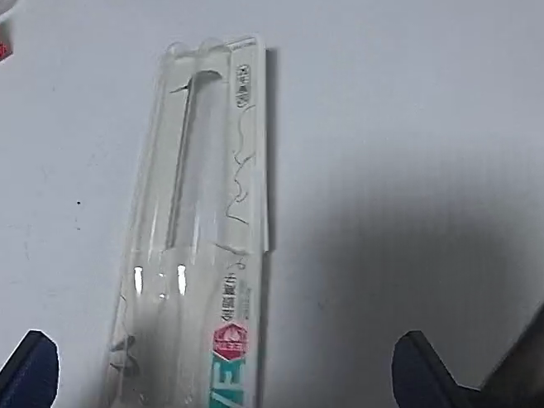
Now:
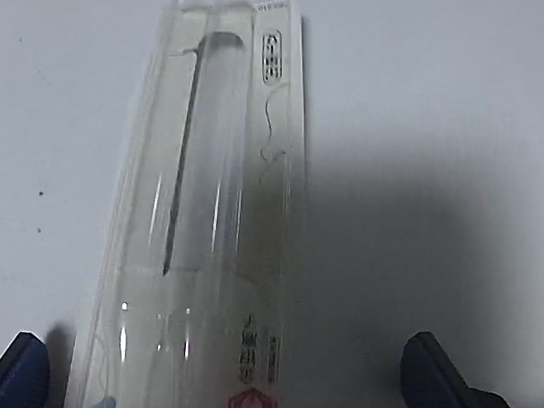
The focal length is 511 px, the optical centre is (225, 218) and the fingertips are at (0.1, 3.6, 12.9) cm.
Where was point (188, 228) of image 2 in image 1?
[184, 217]
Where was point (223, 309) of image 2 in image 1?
[210, 271]
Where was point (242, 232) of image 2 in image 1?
[223, 216]
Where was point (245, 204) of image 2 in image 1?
[225, 196]
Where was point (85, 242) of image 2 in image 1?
[110, 232]
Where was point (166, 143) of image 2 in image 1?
[166, 158]
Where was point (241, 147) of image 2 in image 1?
[221, 155]
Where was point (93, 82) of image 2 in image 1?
[111, 118]
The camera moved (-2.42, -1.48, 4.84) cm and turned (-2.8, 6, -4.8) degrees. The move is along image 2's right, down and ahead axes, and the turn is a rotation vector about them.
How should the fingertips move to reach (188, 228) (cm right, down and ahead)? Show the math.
Match in image 1: (184, 217)
Lens distortion: small
With the camera's turn undone = (184, 217) rotated by (2.8, -6, 4.8) degrees = (131, 186)
Disparity in x = 131 − 188 = -57 px
Pixels from centre = 131 − 225 = -94 px
Depth = (focal length × move right − pixels from centre × move ahead) / disparity = (511 × (-2.42) − (-94) × 4.84) / (-57) = (-1236.62 − (-454.96)) / (-57) = -781.66 / (-57) = 13.7 cm
Right of the camera = (x − centre x) × depth / focal length = (188 − 225) × 13.7 / 511 = -1.0 cm
Down from the camera = (y − centre y) × depth / focal length = (228 − 218) × 13.7 / 511 = 0.3 cm
From the fingertips = (right, down, depth) − fingertips = (-1.0, 0.3, 13.7) − (0.1, 3.6, 12.9) = (-1.1, -3.3, 0.8) cm
Between the fingers? no
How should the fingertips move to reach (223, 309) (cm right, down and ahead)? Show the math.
Match in image 1: (210, 271)
Lens distortion: small
With the camera's turn undone = (210, 271) rotated by (2.8, -6, 4.8) degrees = (153, 243)
Disparity in x = 153 − 223 = -70 px
Pixels from centre = 153 − 225 = -72 px
Depth = (focal length × move right − pixels from centre × move ahead) / disparity = (511 × (-2.42) − (-72) × 4.84) / (-70) = (-1236.62 − (-348.48)) / (-70) = -888.14 / (-70) = 12.7 cm
Right of the camera = (x − centre x) × depth / focal length = (223 − 225) × 12.7 / 511 = 0.0 cm
Down from the camera = (y − centre y) × depth / focal length = (309 − 218) × 12.7 / 511 = 2.3 cm
From the fingertips = (right, down, depth) − fingertips = (0.0, 2.3, 12.7) − (0.1, 3.6, 12.9) = (-0.1, -1.3, -0.2) cm
Between the fingers? maybe
